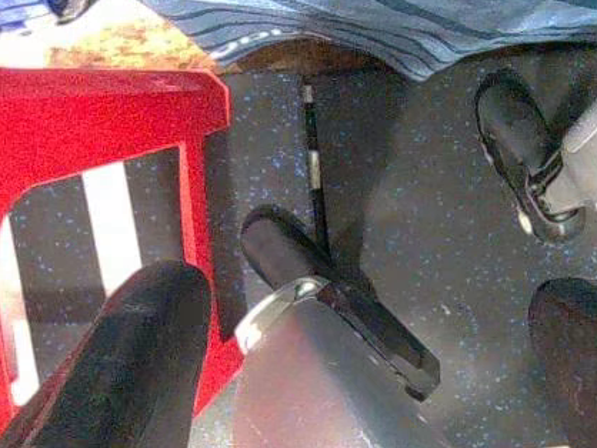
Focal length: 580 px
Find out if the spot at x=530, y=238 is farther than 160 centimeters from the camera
No
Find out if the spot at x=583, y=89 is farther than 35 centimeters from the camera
Yes
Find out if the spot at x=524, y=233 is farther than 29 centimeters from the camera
Yes
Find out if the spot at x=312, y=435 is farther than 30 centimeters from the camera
No
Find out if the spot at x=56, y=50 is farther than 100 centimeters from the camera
No
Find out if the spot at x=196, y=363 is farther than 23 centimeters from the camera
No
